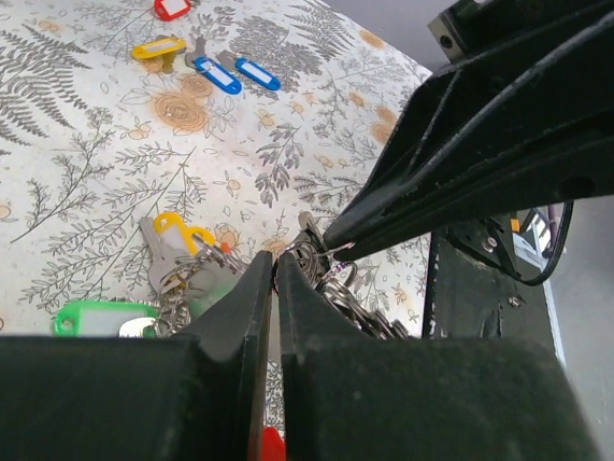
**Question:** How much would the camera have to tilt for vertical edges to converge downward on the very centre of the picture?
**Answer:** About 45°.

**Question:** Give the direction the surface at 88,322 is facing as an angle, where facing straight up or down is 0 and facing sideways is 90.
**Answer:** About 6°.

